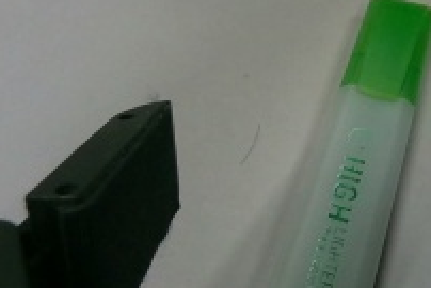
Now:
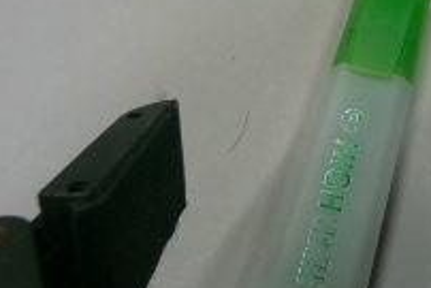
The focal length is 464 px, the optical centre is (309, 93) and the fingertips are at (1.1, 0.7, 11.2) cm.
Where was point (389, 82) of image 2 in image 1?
[393, 104]
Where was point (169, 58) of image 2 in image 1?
[183, 73]
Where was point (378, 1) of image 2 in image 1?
[385, 27]
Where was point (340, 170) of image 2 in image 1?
[348, 183]
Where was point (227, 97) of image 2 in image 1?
[238, 111]
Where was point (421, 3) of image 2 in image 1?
[424, 31]
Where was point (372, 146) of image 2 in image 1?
[377, 163]
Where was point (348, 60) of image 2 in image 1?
[356, 82]
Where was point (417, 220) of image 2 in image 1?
[418, 234]
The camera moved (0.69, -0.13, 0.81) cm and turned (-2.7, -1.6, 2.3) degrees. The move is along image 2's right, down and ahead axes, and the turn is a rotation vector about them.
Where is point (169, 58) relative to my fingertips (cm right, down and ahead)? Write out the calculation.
Match in image 1: (183, 73)
Lens distortion: small
Corrected for the turn = (183, 73) rotated by (2.7, 1.6, -2.3) degrees = (195, 56)
Shift in x = 195 - 169 = 26 px
Pixels from centre = 195 - 309 = -114 px
Depth = (focal length × move right - pixels from centre × move ahead) / shift = (464 × 0.69 - (-114) × 0.81) / 26 = (320.16 - (-92.34)) / 26 = 412.5 / 26 = 15.9 cm
Right of the camera = (x - centre x) × depth / focal length = (169 - 309) × 15.9 / 464 = -4.8 cm
Down from the camera = (y - centre y) × depth / focal length = (58 - 93) × 15.9 / 464 = -1.2 cm
From the fingertips = (right, down, depth) - fingertips = (-4.8, -1.2, 15.9) - (1.1, 0.7, 11.2) = (-5.9, -1.9, 4.7) cm
Between the fingers? no
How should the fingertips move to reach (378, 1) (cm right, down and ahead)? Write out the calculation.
Match in image 1: (385, 27)
Lens distortion: small
Corrected for the turn = (385, 27) rotated by (2.7, 1.6, -2.3) degrees = (396, 1)
Shift in x = 396 - 378 = 18 px
Pixels from centre = 396 - 309 = 87 px
Depth = (focal length × move right - pixels from centre × move ahead) / shift = (464 × 0.69 - 87 × 0.81) / 18 = (320.16 - 70.47) / 18 = 249.69 / 18 = 13.9 cm
Right of the camera = (x - centre x) × depth / focal length = (378 - 309) × 13.9 / 464 = 2.1 cm
Down from the camera = (y - centre y) × depth / focal length = (1 - 93) × 13.9 / 464 = -2.8 cm
From the fingertips = (right, down, depth) - fingertips = (2.1, -2.8, 13.9) - (1.1, 0.7, 11.2) = (1.0, -3.5, 2.7) cm
Between the fingers? no
